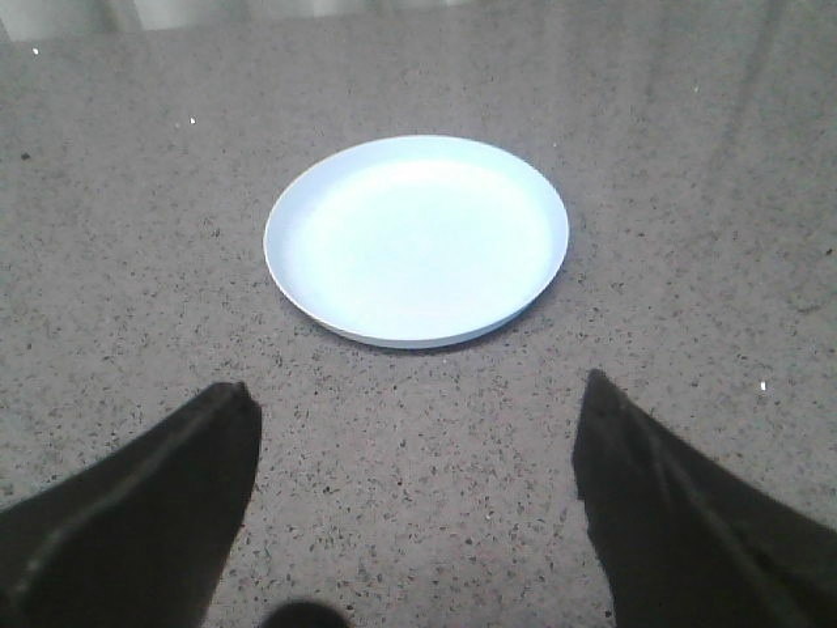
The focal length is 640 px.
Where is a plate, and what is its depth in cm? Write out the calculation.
Pixel: (413, 241)
Edges: (264, 242), (566, 242)
Span in the image = 566 − 264 = 302 px
True span ≈ 17.9 cm
Distance = focal length × true span / span in the image = 640 × 17.9 / 302 = 37.9 cm
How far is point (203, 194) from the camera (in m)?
0.45
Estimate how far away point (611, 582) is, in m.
0.10
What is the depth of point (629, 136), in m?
0.47
